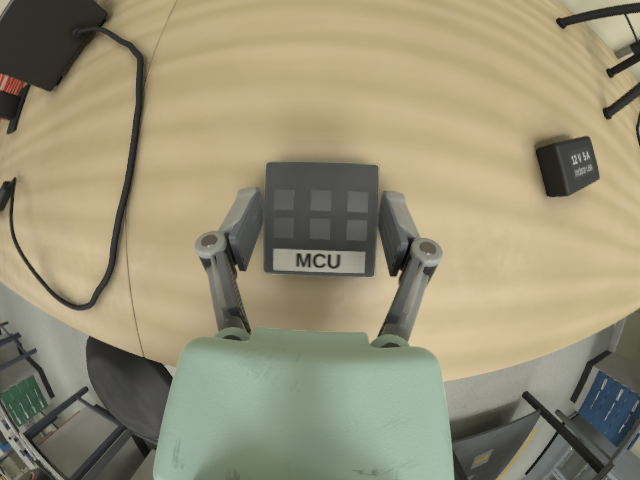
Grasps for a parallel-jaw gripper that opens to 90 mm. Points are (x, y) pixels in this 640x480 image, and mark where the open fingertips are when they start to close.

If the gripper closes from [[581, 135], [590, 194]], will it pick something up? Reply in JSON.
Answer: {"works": false, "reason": "slips"}

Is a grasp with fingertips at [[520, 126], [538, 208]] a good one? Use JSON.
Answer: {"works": false, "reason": "misses"}

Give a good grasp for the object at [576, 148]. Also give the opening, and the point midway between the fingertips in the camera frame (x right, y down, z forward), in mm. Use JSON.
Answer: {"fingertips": [[555, 134], [571, 197]], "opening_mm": 75, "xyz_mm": [279, -85, 166]}

